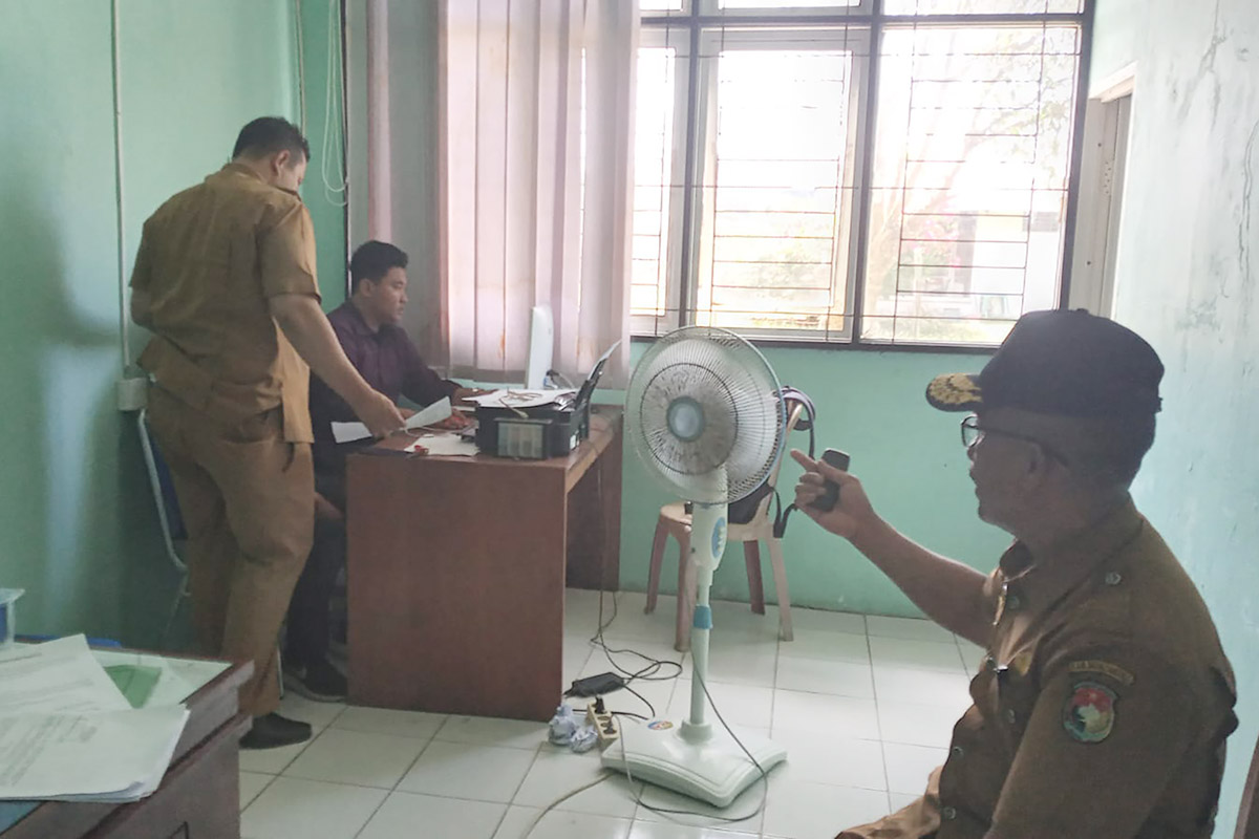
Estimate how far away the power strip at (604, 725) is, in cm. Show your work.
Edge pixels: (593, 699), (613, 741)
Actual size ~ 12.1 cm
Apparent size = sqrt((613 - 593)**2 + (741 - 699)**2) = 47 px
Focal length ~ 940 px
Distance from the camera = focal length * actual size / apparent size = 940 * 12.1 / 47 = 242.0 cm
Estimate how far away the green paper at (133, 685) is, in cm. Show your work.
Edge pixels: (105, 670), (161, 670)
Actual size ~ 6.2 cm
Apparent size = 161 - 105 = 56 px
Distance from the camera = focal length * actual size / apparent size = 940 * 6.2 / 56 = 104.1 cm
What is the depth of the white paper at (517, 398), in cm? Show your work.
Edge pixels: (471, 398), (573, 398)
Actual size ~ 28.9 cm
Apparent size = 573 - 471 = 102 px
Distance from the camera = focal length * actual size / apparent size = 940 * 28.9 / 102 = 266.3 cm
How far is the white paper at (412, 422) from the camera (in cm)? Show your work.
Edge pixels: (333, 434), (451, 408)
Actual size ~ 35.6 cm
Apparent size = sqrt((451 - 333)**2 + (434 - 408)**2) = 121 px
Distance from the camera = focal length * actual size / apparent size = 940 * 35.6 / 121 = 276.6 cm
